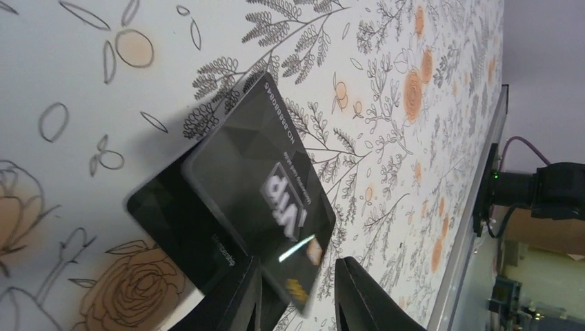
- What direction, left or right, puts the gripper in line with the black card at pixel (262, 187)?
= left
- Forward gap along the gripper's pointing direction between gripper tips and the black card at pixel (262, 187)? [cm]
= 2
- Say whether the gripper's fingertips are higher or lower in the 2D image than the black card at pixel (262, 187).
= lower
